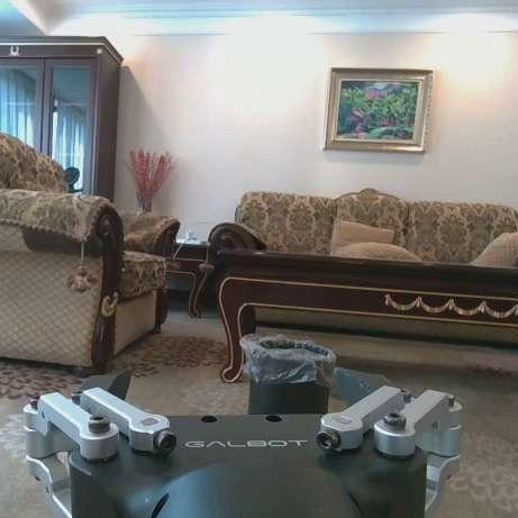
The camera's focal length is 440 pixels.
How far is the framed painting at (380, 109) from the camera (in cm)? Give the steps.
Actual size: about 78.4 cm
Edge pixels: (329, 107), (429, 111)
Apparent size = sqrt((429 - 329)^2 + (111 - 107)^2) = 100 px
Depth = focal length * actual size / apparent size = 440 * 78.4 / 100 = 345.0 cm
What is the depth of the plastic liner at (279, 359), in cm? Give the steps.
Actual size: about 22.4 cm
Edge pixels: (247, 358), (335, 362)
Apparent size = sqrt((335 - 247)^2 + (362 - 358)^2) = 88 px
Depth = focal length * actual size / apparent size = 440 * 22.4 / 88 = 112.0 cm
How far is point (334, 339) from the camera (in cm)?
264.0
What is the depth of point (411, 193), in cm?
357.6
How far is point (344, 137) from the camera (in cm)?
363.8
